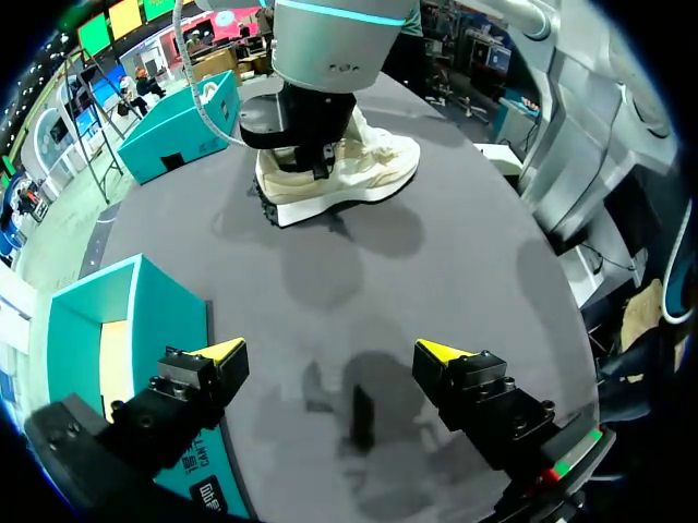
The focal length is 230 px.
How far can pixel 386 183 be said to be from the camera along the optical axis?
350mm

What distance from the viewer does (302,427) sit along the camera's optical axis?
21.2 centimetres

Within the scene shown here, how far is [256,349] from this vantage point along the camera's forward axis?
0.26m

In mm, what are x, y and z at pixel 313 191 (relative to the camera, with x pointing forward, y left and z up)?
(309, 39, 97)

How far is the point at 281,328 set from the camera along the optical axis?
0.27 metres

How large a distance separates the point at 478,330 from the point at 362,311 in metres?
0.16

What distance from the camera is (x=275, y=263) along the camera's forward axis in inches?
12.46

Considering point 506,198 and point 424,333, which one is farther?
point 506,198

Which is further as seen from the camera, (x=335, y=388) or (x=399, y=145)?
(x=399, y=145)

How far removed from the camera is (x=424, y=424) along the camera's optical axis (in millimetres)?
208

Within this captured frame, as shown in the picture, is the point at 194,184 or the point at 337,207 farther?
the point at 194,184

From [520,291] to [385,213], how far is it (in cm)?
25.7

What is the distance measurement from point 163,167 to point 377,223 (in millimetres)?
563

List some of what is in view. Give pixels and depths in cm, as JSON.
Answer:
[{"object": "sneaker", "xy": [372, 170], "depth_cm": 32.6}]

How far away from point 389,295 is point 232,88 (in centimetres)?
77.7

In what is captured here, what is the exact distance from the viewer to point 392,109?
21.42 inches

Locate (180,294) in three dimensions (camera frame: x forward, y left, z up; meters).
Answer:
(0.227, 0.193, -0.041)

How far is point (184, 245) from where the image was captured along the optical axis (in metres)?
0.34
